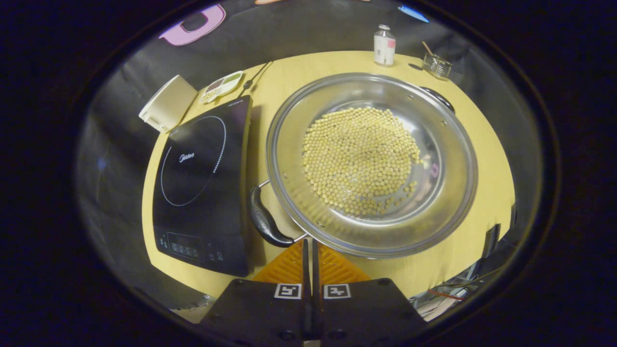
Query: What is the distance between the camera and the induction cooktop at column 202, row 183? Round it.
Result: 19 cm or so.
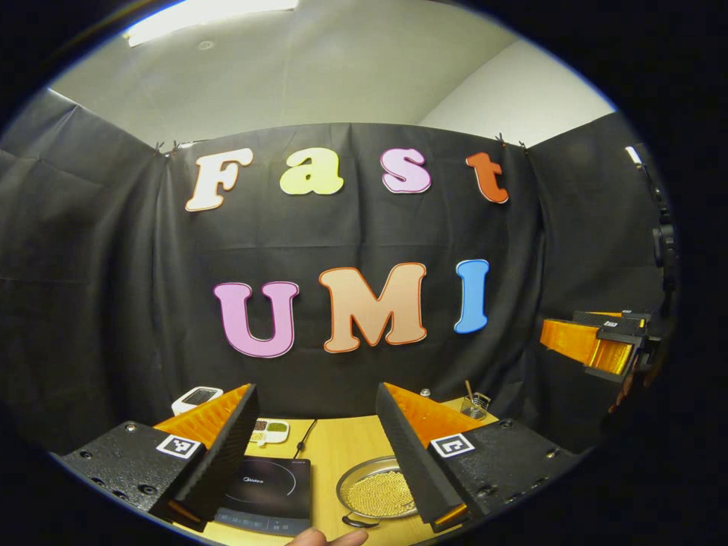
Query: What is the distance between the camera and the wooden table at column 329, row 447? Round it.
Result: 53 cm or so.
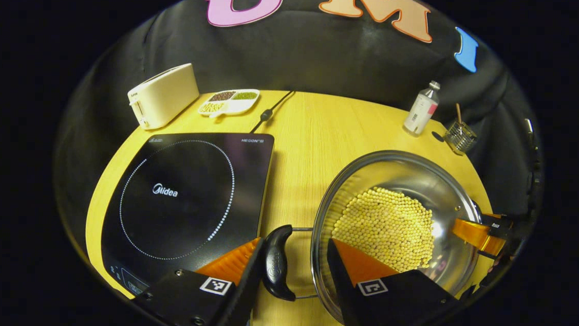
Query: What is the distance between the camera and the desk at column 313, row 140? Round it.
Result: 31 cm or so.
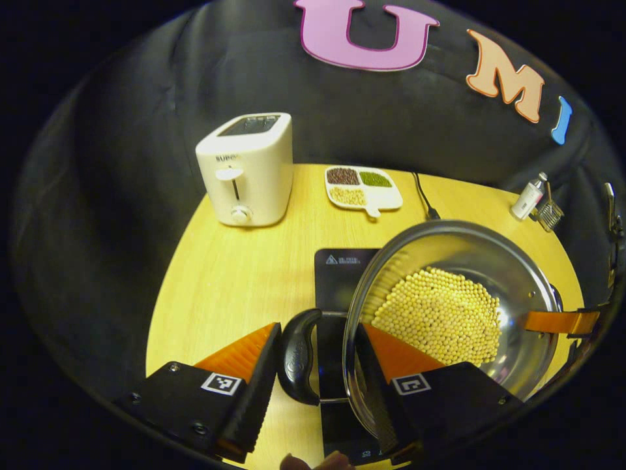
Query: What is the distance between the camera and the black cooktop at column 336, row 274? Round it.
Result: 24 cm or so.
